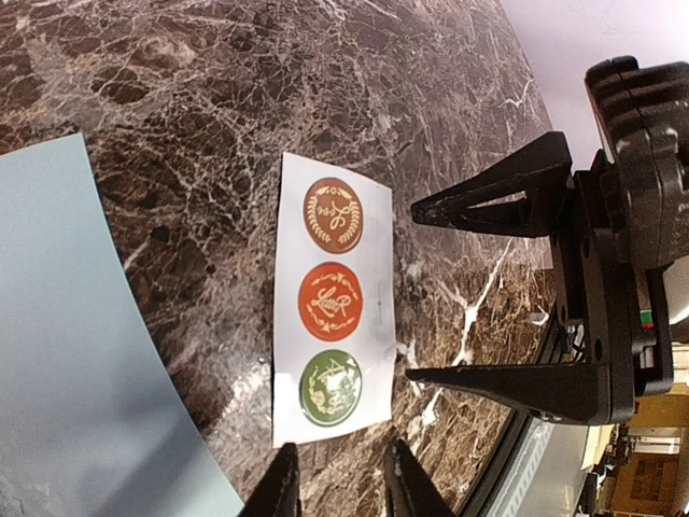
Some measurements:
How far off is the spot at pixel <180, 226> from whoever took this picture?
Approximately 113 mm
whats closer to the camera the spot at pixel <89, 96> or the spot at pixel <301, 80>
The spot at pixel <89, 96>
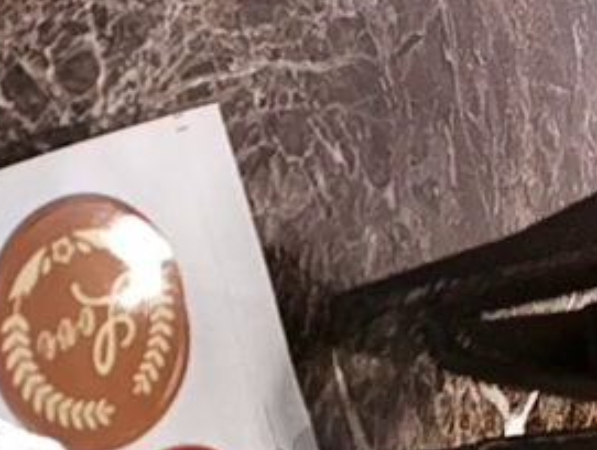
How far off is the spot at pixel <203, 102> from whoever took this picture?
Approximately 119 mm
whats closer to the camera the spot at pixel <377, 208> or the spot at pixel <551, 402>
The spot at pixel <377, 208>
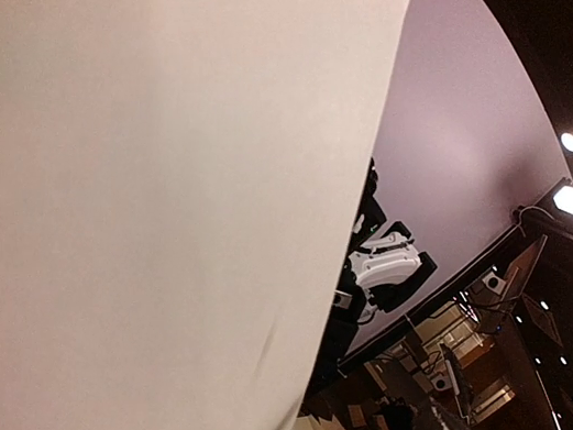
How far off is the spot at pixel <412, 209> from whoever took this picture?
Approximately 773 mm
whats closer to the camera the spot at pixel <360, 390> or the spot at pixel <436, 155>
The spot at pixel <436, 155>
